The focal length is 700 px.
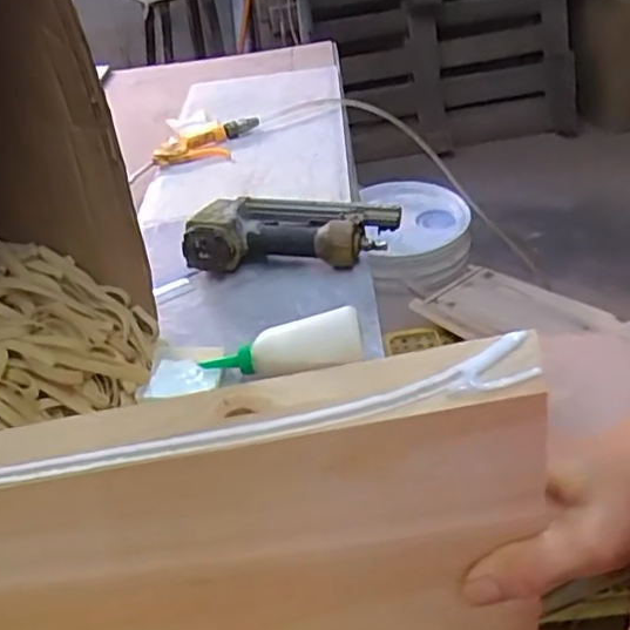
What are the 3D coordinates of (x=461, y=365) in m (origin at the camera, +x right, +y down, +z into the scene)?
(0.059, 0.020, 0.287)

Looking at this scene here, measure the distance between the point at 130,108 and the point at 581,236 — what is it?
4.291 ft

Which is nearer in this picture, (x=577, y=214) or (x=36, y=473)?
(x=36, y=473)

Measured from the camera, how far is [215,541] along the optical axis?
0.326m

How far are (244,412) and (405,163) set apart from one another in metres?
2.258

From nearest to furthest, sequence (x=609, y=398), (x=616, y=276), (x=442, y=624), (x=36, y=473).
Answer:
(x=36, y=473) < (x=442, y=624) < (x=609, y=398) < (x=616, y=276)

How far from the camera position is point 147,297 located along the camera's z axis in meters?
0.720

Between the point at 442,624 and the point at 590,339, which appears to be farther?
the point at 590,339

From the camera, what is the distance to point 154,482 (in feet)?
0.993

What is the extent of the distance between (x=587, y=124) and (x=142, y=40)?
1602mm

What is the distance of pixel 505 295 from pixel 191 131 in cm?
63.2

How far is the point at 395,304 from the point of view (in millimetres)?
1394

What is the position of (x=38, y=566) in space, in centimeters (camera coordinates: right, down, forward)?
(-13.3, 12.1, 33.4)

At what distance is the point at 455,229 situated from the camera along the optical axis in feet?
4.672

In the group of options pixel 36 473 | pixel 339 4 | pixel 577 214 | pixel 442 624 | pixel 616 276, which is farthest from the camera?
pixel 339 4

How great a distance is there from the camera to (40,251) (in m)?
0.683

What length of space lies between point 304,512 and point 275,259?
524 mm

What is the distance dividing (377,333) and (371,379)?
0.413 meters

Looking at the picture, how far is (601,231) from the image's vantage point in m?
2.014

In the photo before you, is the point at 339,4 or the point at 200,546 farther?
the point at 339,4

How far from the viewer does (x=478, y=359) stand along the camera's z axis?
0.286 m

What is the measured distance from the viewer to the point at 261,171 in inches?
40.74

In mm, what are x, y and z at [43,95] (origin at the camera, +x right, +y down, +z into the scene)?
(-250, -203, 637)
